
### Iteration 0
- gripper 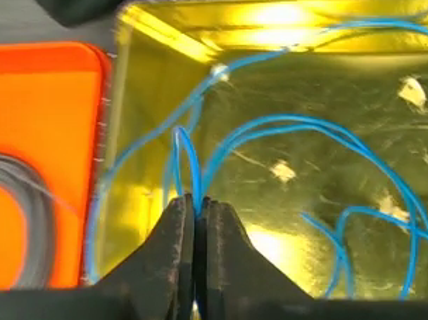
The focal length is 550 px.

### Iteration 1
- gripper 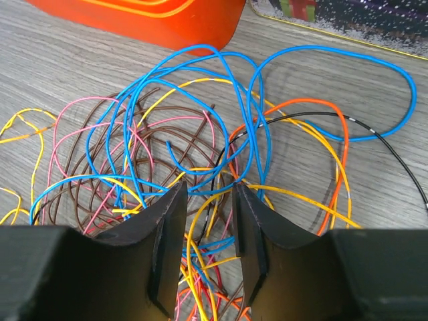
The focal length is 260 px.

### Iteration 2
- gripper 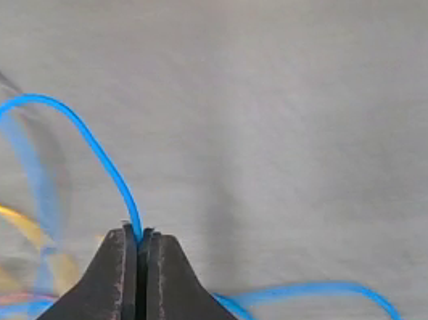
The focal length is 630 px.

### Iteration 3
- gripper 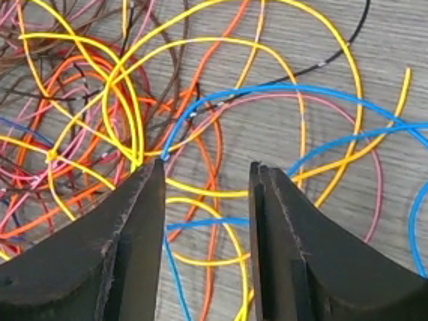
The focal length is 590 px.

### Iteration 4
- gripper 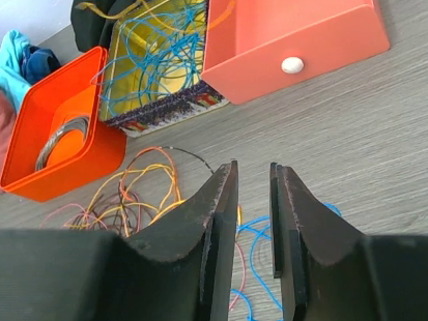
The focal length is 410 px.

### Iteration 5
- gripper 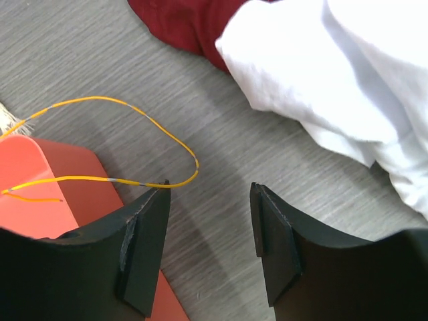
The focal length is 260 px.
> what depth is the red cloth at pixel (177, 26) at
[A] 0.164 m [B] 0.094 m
[A] 0.164 m
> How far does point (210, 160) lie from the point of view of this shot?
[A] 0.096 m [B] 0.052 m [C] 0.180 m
[C] 0.180 m
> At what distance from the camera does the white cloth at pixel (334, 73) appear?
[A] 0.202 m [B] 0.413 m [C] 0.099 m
[C] 0.099 m
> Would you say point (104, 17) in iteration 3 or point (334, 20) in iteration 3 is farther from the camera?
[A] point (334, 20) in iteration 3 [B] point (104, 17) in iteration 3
[B] point (104, 17) in iteration 3
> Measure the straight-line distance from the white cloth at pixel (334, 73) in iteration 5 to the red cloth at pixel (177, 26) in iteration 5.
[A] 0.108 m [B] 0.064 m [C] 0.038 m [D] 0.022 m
[A] 0.108 m
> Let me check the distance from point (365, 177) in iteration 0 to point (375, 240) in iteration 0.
0.030 m.
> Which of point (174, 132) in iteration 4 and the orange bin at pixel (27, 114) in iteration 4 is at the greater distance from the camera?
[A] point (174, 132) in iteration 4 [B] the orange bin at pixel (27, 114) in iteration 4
[B] the orange bin at pixel (27, 114) in iteration 4
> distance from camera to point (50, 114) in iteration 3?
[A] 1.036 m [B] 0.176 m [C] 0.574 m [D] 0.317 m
[D] 0.317 m
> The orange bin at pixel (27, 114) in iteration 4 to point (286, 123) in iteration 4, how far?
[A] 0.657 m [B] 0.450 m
[B] 0.450 m
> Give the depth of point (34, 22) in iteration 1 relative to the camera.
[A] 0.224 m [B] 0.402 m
[A] 0.224 m
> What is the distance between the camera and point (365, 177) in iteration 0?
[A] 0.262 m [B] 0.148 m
[A] 0.262 m
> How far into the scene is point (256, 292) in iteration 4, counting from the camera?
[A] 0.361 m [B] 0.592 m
[A] 0.361 m
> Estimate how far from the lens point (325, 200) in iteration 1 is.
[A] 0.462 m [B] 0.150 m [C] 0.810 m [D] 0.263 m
[B] 0.150 m
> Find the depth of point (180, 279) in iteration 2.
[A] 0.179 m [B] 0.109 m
[B] 0.109 m
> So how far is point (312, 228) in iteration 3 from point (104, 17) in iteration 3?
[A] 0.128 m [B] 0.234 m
[B] 0.234 m
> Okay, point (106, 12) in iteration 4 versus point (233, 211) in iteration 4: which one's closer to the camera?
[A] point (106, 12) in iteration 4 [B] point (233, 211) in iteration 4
[B] point (233, 211) in iteration 4
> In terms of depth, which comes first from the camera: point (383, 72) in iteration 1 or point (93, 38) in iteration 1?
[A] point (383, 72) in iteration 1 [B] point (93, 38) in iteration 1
[A] point (383, 72) in iteration 1
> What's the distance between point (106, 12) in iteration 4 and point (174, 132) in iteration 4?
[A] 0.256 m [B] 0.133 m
[A] 0.256 m
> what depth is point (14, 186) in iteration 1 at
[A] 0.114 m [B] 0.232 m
[B] 0.232 m
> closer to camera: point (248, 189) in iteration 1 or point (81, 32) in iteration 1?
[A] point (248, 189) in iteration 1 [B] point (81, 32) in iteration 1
[A] point (248, 189) in iteration 1
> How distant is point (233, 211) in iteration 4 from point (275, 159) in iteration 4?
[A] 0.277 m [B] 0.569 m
[A] 0.277 m
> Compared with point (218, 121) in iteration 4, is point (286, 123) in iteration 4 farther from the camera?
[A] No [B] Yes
[A] No
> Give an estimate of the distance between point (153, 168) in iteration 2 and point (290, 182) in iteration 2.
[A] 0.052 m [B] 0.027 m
[A] 0.052 m
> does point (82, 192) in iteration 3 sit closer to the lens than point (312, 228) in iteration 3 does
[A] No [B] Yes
[A] No
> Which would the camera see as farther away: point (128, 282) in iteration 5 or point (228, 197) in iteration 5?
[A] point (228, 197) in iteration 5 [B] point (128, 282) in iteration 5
[A] point (228, 197) in iteration 5
